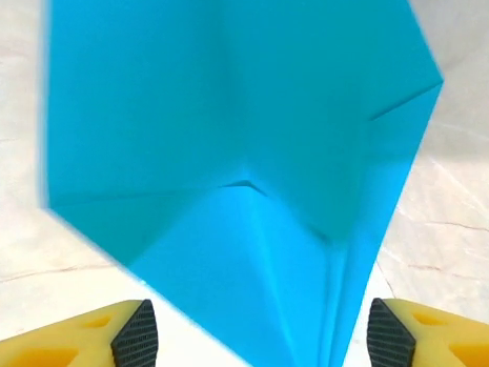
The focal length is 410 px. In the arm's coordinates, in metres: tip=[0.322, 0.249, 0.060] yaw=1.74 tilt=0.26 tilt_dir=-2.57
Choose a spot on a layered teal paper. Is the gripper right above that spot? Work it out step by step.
Layered teal paper: at (244, 83)
Spot straight below the gripper: (276, 229)
Offset right in the picture ≈ -0.009 m
Offset up in the picture ≈ 0.051 m
Picture right, in the arm's axes = (cos(yaw), sin(yaw)) = (cos(1.74), sin(1.74)) = (-0.168, 0.986)
Picture up, in the arm's axes = (-sin(yaw), cos(yaw)) = (-0.986, -0.168)
Move = offset right × picture right + offset up × picture up = -0.009 × (-0.168, 0.986) + 0.051 × (-0.986, -0.168) = (-0.049, -0.017) m
Goal = tip + move = (0.322, 0.249) + (-0.049, -0.017) = (0.273, 0.232) m
Length of the move = √((-0.049)² + (-0.017)²) = 0.052 m
Lined up (within 0.02 m)? 0.052 ≥ 0.02, so no
